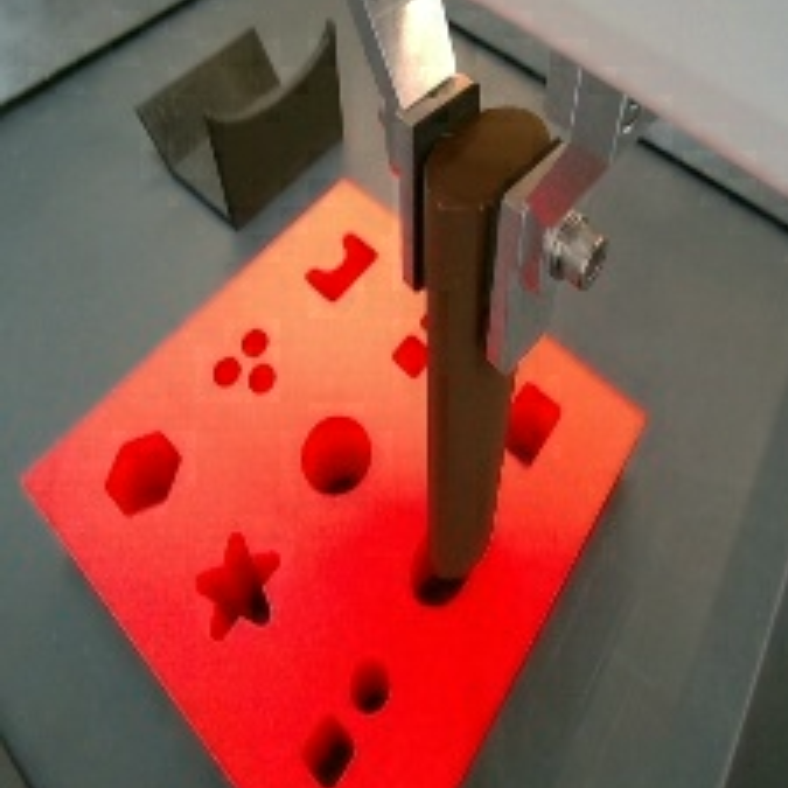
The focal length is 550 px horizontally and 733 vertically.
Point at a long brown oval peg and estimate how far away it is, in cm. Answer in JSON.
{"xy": [467, 173], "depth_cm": 12.3}
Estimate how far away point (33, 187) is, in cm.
43.0
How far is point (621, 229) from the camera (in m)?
0.437
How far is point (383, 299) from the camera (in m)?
0.328
